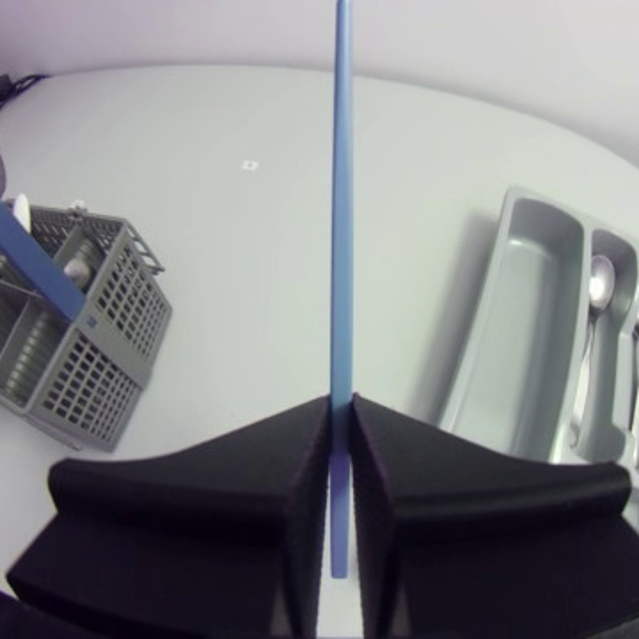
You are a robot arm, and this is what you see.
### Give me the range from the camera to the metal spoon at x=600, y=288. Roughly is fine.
13 inches

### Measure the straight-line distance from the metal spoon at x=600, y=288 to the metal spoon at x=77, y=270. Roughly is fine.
18 inches

